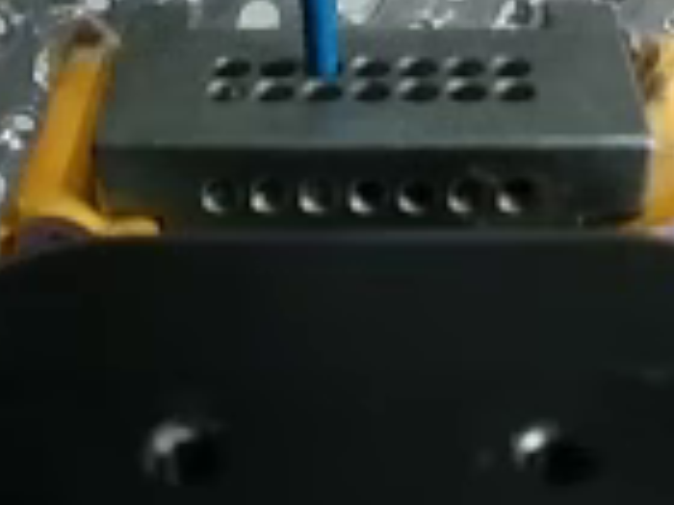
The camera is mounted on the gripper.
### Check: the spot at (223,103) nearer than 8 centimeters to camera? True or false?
False

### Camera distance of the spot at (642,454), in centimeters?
Roughly 7.4 centimeters.

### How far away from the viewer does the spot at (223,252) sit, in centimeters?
Roughly 8.7 centimeters.

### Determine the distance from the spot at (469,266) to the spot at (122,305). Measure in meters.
I get 0.021 meters.

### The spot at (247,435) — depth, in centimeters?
7.5 centimeters from the camera.

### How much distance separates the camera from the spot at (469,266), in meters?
Its depth is about 0.086 meters.

